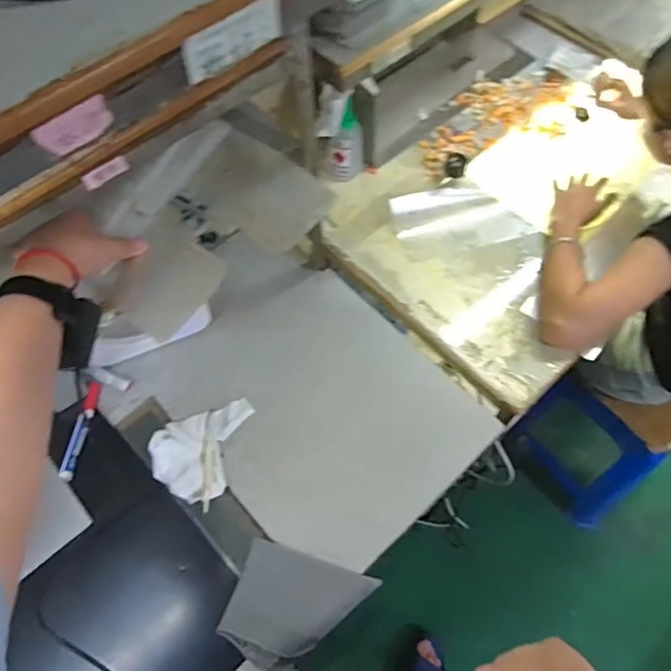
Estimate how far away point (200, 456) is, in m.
0.75
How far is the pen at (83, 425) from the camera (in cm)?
77.1
